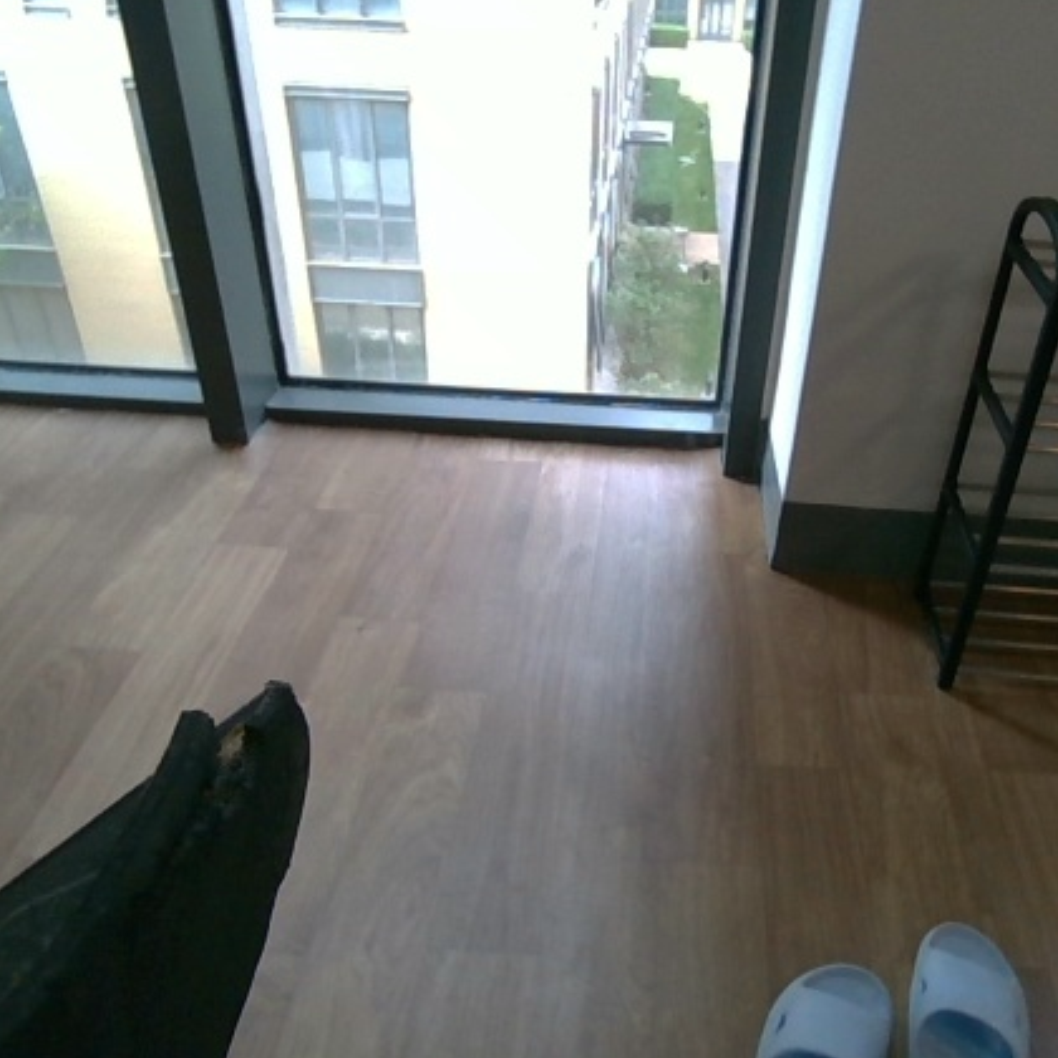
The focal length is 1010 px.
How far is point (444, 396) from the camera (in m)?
1.65
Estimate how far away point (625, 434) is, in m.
1.58
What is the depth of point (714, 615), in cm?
117.8
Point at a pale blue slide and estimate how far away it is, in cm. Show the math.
Pixel: (827, 1034)
Edges: (764, 1031), (890, 1031)
Span in pixels = 890 − 764 = 126 px
Physical span ≈ 9.4 cm
Distance from the camera = focal length × physical span ÷ span in pixels = 1010 × 9.4 ÷ 126 = 75.3 cm
